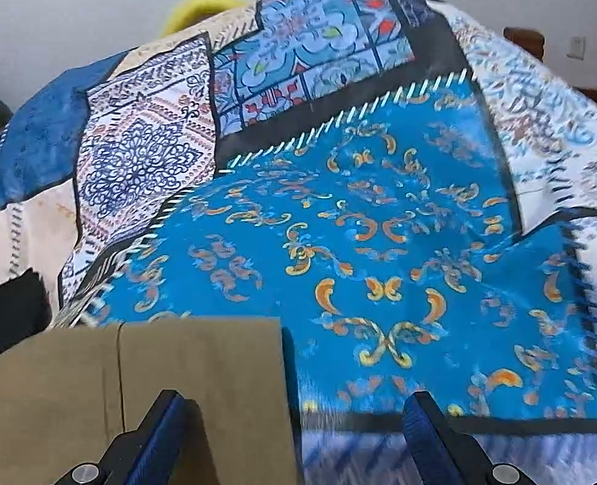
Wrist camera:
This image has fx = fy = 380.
How far away from the viewer does the khaki pants at <194, 390> sit? I need it in cm. -> 11.7 centimetres
How far away from the viewer does the bedspread at <396, 243> sit? I need it in cm. -> 16.2 centimetres
How far away from the viewer does pixel <384, 149> sit? I need it in cm. -> 25.6 centimetres
